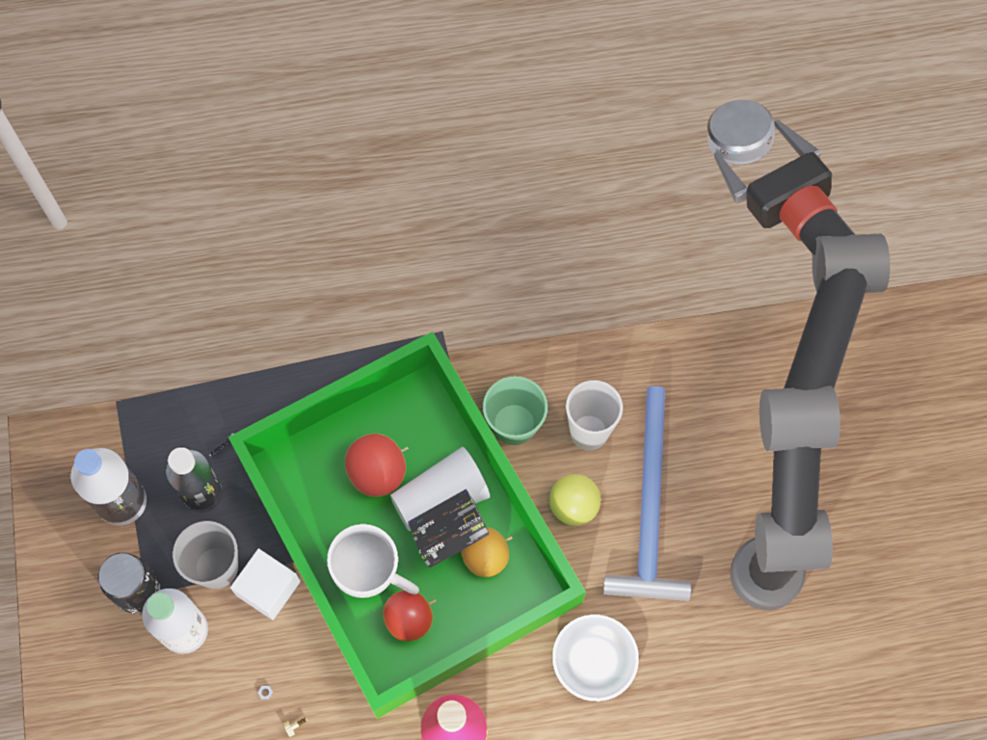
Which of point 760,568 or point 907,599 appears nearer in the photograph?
point 760,568

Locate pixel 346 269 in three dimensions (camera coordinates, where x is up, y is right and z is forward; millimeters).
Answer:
(191, -278, 2916)

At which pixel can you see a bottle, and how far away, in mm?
[194, 480], 1921 mm

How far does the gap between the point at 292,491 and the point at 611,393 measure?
0.44m

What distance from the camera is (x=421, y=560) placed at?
200.8 cm

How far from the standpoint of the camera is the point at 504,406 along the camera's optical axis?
207.6 cm

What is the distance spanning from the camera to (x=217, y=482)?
6.568ft

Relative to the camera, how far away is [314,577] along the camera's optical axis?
1.93 meters

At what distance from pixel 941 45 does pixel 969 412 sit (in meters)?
1.25

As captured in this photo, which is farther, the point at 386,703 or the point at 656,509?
the point at 656,509

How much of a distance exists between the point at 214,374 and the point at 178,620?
40.87 inches

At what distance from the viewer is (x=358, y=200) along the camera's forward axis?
2.96m

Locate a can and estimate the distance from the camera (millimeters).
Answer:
(740, 131), 1967 millimeters

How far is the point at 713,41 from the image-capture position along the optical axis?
3089 millimetres

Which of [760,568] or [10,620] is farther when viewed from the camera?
[10,620]

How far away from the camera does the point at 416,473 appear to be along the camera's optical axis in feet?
6.72

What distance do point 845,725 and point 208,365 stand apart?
1.40 meters

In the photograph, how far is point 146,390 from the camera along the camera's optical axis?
2831 millimetres

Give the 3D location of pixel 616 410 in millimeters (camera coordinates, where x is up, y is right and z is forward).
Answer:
(-53, 159, 1996)
